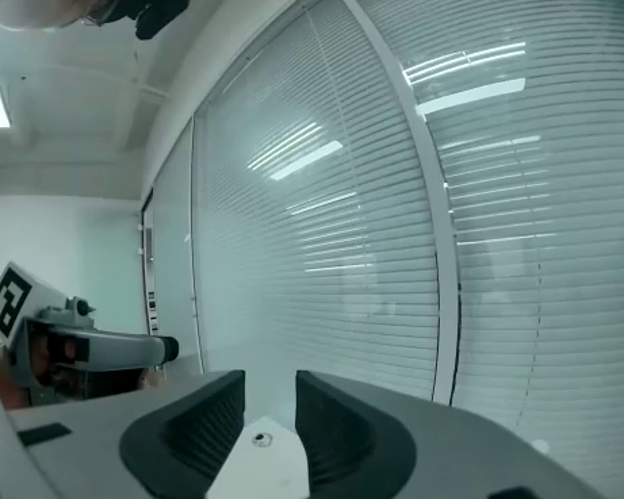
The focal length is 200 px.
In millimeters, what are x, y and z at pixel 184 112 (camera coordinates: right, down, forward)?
(-934, -1108, 1276)

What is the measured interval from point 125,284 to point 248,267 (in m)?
2.580

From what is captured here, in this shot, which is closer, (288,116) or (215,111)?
(288,116)

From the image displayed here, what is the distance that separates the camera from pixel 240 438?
45.8 centimetres

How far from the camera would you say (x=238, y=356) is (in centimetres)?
73.0

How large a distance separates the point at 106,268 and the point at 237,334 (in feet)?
8.546

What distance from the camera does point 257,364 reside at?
664mm

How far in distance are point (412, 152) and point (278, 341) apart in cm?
64.3

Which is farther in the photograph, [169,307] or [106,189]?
[106,189]

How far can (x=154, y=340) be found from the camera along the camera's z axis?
12.0 centimetres

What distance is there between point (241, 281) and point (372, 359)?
531 mm

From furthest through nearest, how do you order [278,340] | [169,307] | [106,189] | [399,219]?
[106,189] → [169,307] → [278,340] → [399,219]

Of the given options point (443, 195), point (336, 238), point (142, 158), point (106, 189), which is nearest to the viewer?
point (443, 195)

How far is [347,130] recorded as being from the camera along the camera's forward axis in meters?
0.522

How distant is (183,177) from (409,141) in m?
1.297

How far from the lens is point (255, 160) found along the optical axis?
729mm

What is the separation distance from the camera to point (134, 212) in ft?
7.383

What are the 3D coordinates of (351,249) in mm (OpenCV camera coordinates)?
(96, -1, 504)

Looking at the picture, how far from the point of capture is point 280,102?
0.673 m

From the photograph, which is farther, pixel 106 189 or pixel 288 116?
pixel 106 189

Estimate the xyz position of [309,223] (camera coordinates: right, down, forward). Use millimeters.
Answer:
(-7, -72, 577)

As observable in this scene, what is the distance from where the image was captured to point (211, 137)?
3.165 ft

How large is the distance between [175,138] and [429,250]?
1857 millimetres
